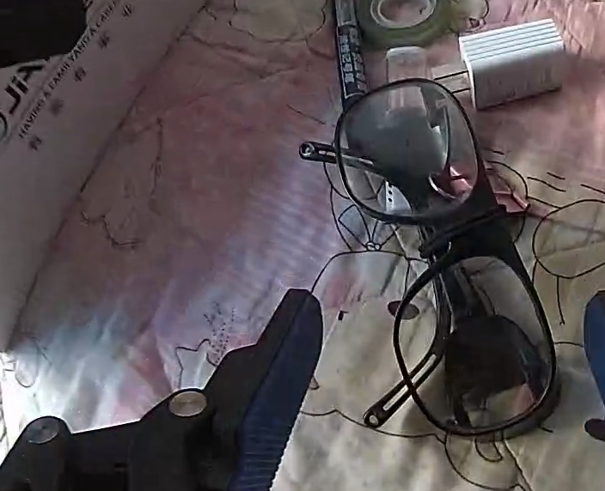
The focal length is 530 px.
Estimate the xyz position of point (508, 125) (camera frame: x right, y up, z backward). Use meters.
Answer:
(0.086, 0.050, -0.207)

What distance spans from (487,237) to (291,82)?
0.443ft

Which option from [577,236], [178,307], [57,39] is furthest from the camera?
[178,307]

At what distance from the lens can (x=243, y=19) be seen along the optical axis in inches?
11.13

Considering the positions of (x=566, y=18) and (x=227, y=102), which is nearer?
(x=566, y=18)

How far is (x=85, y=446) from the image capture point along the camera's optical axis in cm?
8.5

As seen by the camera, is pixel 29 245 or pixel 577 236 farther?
pixel 29 245

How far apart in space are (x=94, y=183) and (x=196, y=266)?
0.295 feet

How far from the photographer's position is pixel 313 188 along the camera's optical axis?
0.230 meters

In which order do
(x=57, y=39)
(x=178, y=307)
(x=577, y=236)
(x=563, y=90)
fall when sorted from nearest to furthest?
(x=57, y=39) < (x=577, y=236) < (x=563, y=90) < (x=178, y=307)

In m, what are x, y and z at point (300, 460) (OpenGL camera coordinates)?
(-0.005, -0.083, -0.194)

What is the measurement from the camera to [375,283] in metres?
0.206

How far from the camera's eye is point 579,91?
0.656ft

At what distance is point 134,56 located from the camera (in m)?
0.272

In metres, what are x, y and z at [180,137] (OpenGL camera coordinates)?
(-0.065, 0.053, -0.267)

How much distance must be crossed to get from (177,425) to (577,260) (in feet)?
0.520

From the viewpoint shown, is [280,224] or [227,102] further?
[227,102]

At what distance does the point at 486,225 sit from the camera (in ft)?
0.546

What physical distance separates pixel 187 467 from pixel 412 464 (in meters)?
0.126

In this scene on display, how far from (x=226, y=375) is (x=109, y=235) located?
0.189 meters

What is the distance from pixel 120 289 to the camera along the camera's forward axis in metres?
0.249

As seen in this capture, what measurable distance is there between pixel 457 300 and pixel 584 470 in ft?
0.260

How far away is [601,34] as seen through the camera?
20.5 centimetres
